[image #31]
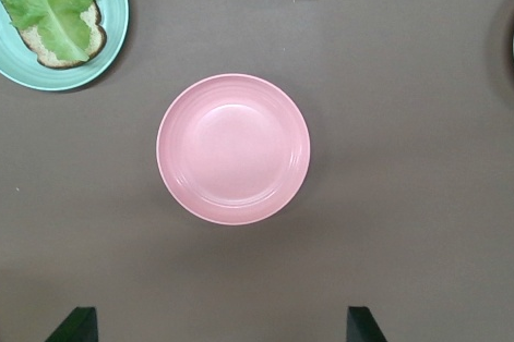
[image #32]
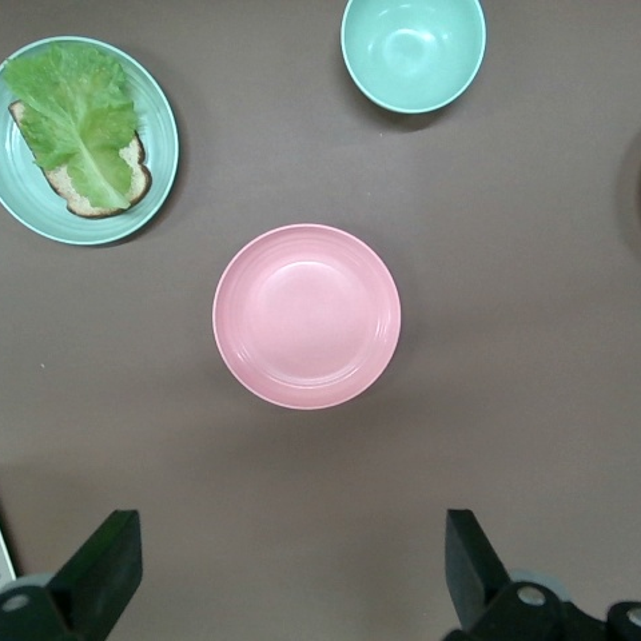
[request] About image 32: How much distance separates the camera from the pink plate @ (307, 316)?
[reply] Around 565 mm.
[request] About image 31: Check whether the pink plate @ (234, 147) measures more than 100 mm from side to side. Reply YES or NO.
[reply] YES
